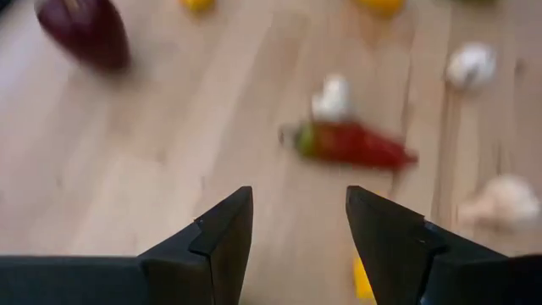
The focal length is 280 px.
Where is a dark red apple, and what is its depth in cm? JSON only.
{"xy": [81, 22], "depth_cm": 24.3}
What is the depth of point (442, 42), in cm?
37.2
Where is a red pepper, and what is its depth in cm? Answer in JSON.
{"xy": [335, 142], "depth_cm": 27.1}
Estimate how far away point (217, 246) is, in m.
0.064
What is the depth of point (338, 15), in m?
0.370
